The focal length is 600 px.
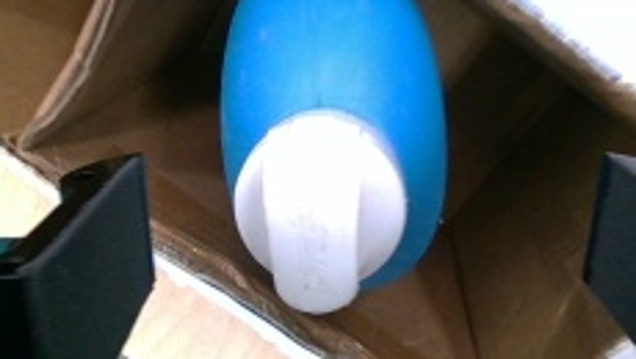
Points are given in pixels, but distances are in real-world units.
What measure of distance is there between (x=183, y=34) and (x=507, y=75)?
164mm

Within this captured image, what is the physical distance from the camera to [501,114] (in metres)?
0.314

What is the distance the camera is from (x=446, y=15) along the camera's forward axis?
0.992 feet

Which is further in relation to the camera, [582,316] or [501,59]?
[501,59]

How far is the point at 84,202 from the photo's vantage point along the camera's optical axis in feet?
0.264

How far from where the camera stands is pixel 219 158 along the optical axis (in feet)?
0.696

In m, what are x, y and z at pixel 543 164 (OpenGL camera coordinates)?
(0.099, 0.007, -0.262)

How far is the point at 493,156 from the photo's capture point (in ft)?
1.048

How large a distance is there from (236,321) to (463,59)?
0.212m

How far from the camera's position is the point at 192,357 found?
399mm

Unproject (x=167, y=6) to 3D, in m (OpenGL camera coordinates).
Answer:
(-0.048, 0.055, -0.191)

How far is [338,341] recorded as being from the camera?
16.8cm

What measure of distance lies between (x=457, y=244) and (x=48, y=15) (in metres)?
0.203

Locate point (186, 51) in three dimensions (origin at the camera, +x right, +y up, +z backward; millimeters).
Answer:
(-61, 60, -278)

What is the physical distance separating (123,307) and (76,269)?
0.057 feet

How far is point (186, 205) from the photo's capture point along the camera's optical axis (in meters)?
0.173

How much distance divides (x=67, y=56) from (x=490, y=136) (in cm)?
21.0

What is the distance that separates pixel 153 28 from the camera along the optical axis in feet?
0.624

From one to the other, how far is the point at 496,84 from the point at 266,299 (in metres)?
0.200
